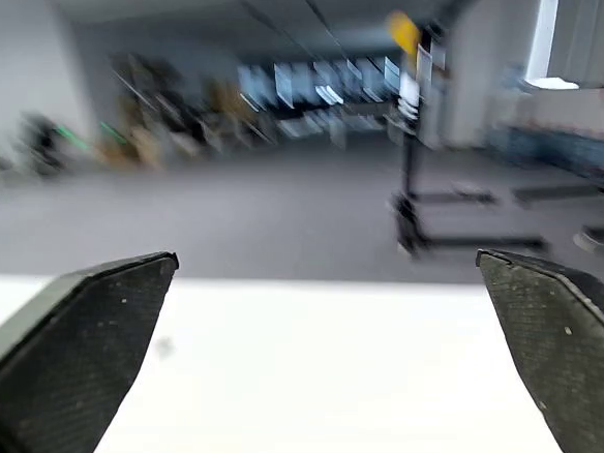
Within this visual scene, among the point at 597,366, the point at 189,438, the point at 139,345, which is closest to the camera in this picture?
the point at 597,366

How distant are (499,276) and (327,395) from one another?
0.791ft

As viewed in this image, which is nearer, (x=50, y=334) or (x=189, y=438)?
(x=50, y=334)

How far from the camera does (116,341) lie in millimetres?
70

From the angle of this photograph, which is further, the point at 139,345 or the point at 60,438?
the point at 139,345

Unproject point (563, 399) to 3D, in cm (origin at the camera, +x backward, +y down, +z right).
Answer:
(-5.9, 3.5, 5.3)

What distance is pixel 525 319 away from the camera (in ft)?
0.234

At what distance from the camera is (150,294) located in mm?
84

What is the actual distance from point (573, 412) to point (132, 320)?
0.317 feet

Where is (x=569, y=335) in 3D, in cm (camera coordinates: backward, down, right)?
(-5.8, 2.2, 5.3)

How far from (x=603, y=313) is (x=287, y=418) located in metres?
0.265

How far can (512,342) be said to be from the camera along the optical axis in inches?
3.01

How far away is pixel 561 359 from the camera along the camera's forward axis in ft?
0.196

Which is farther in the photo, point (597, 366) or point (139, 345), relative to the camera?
point (139, 345)

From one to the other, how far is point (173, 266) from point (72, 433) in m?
0.047

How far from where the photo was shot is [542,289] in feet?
0.217

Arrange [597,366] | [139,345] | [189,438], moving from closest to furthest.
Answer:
[597,366], [139,345], [189,438]

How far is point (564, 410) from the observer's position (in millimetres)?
59

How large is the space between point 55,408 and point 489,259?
0.103m

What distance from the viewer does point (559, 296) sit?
61 mm

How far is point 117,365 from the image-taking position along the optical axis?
0.070m

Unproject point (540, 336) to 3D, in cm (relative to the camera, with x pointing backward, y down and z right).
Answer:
(-6.6, 2.5, 5.3)
